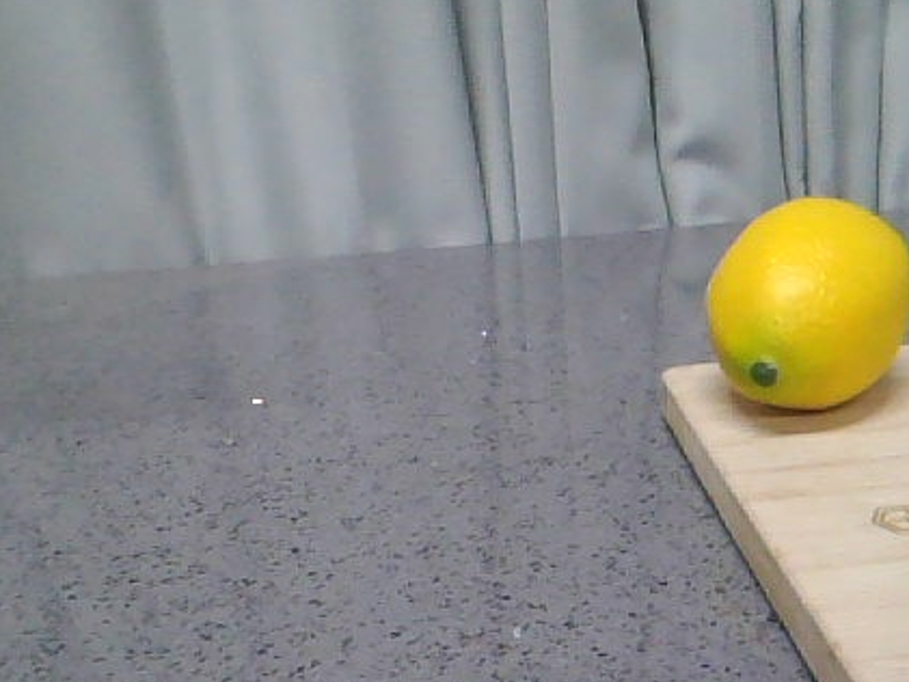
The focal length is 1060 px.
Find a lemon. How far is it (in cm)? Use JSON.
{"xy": [815, 290], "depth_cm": 33.1}
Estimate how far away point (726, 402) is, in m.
0.38
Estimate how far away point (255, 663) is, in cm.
28.2
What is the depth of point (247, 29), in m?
0.67
